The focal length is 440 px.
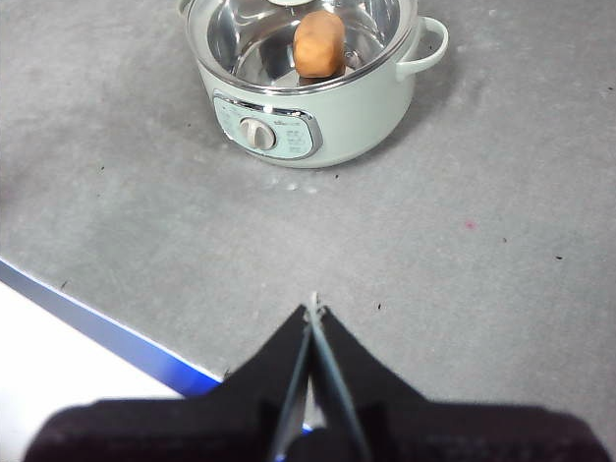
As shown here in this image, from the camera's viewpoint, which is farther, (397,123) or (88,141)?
(88,141)

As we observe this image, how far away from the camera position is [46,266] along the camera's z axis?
509mm

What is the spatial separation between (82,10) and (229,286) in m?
0.567

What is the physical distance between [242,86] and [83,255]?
0.876 feet

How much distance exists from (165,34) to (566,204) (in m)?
0.594

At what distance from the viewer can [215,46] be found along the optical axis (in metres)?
0.491

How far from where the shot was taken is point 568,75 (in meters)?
0.541

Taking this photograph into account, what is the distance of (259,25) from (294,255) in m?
0.288

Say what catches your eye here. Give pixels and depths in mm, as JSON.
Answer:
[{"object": "lid", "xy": [377, 24], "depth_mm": 503}, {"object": "orange-brown potato", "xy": [320, 44], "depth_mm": 486}, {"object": "pot", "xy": [328, 112], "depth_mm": 427}]

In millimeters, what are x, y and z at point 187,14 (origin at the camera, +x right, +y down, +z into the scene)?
(-132, -237, 488)

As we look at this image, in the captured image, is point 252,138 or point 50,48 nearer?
point 252,138

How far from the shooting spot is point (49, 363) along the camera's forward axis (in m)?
0.458

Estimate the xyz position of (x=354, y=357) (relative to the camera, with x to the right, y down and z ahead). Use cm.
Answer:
(1.0, 2.7, 9.6)

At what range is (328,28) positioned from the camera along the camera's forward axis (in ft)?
1.625

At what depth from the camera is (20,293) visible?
501 mm

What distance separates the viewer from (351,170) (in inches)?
20.45

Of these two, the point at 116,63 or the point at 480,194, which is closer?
the point at 480,194

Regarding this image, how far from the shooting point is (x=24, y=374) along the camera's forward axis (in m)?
0.456
